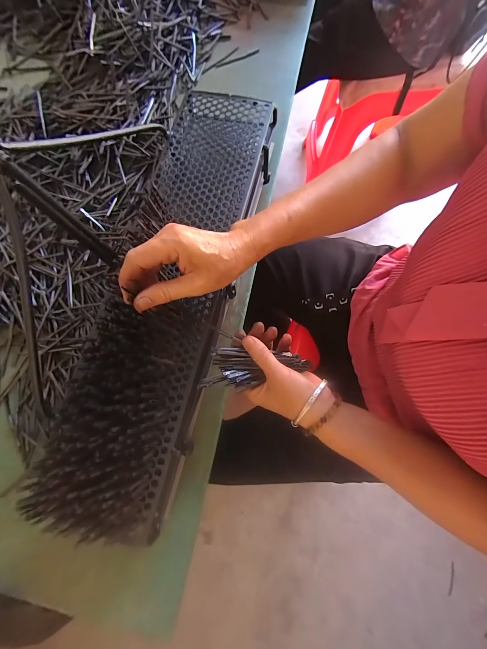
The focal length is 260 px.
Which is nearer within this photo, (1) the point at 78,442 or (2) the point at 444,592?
(1) the point at 78,442

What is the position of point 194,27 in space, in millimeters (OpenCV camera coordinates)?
(-103, -622, 536)

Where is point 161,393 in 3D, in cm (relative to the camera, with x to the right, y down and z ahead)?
(-9.5, 7.9, 29.6)

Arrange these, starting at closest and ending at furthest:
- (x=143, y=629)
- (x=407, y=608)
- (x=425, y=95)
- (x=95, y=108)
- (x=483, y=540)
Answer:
(x=483, y=540) → (x=143, y=629) → (x=95, y=108) → (x=425, y=95) → (x=407, y=608)

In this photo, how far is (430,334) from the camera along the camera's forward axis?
0.729ft

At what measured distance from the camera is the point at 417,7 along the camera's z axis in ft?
1.825

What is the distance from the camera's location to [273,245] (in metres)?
0.264

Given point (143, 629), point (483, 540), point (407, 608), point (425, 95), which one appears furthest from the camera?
point (407, 608)

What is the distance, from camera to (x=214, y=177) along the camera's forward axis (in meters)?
0.364

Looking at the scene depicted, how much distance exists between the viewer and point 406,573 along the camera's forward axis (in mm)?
823

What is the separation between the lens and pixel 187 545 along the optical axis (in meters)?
0.337

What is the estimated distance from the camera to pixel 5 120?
1.632 feet

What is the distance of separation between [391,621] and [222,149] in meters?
1.326

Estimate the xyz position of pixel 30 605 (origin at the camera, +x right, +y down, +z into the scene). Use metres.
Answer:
(-0.273, 0.361, 0.329)

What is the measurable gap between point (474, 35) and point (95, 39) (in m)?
0.859

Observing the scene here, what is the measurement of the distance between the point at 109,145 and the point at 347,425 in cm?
56.1

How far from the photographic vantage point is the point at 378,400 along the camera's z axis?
34.7 centimetres

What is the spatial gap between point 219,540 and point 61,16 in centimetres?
146.0

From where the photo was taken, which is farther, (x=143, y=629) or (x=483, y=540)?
(x=143, y=629)

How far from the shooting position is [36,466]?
0.262 meters

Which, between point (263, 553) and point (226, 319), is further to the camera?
point (263, 553)

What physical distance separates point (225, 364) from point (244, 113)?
372 millimetres

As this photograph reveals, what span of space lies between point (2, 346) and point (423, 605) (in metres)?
1.329
